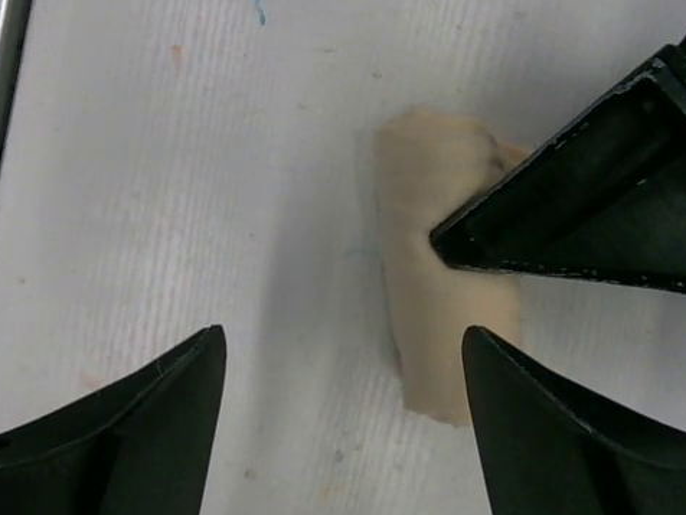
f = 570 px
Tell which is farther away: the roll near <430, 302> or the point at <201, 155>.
The point at <201, 155>.
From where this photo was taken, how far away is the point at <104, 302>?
21.8 cm.
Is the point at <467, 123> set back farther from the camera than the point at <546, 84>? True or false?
False.
